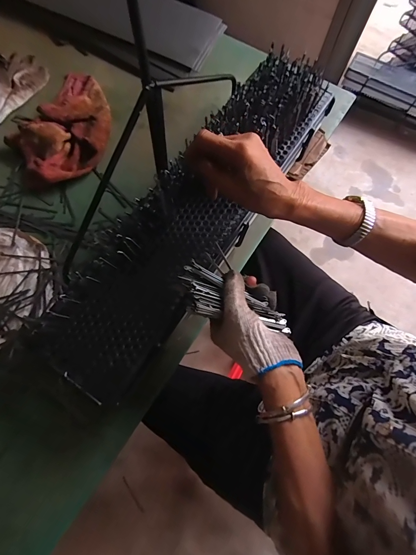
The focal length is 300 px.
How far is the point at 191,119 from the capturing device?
0.614 metres

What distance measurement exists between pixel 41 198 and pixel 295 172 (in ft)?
1.534

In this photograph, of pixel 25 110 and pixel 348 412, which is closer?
pixel 348 412

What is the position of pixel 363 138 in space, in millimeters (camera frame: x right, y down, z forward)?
(727, -650, 1388)

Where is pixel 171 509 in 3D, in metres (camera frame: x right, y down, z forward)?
(-0.111, 0.696, 0.890)

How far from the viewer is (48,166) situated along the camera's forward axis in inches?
20.48

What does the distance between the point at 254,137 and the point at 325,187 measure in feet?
3.700

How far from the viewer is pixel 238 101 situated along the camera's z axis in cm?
45.0

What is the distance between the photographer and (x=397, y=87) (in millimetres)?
1291

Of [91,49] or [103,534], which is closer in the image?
[91,49]

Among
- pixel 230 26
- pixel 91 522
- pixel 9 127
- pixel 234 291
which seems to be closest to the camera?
pixel 234 291

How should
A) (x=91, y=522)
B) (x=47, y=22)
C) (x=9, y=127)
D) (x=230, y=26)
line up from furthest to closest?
(x=230, y=26) > (x=91, y=522) > (x=47, y=22) > (x=9, y=127)

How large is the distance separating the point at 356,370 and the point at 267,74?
46.3cm

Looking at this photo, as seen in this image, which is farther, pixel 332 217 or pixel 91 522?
pixel 91 522

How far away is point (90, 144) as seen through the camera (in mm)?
542

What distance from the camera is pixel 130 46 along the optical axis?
62.9 cm

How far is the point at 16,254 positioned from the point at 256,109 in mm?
444

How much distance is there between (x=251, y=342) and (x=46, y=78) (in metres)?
0.697

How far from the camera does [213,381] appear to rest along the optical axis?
523mm

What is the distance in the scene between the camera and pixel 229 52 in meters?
0.646

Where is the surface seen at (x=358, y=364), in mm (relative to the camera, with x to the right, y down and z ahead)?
(197, 114, 388)

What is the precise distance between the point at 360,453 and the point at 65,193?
1.885 ft

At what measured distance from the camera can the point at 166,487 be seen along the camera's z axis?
894 mm
